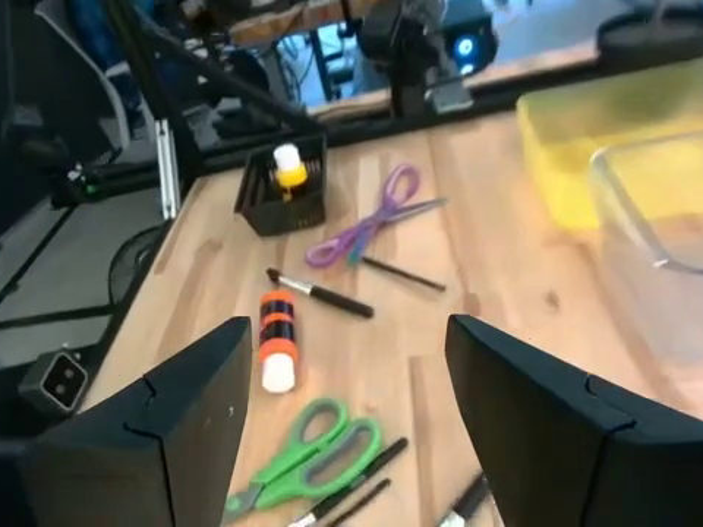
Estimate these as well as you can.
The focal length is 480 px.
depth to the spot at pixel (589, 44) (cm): 78.7
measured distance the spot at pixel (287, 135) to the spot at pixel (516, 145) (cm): 33.5
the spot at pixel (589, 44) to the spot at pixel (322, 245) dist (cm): 58.7
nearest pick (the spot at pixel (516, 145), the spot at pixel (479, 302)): spot at pixel (479, 302)
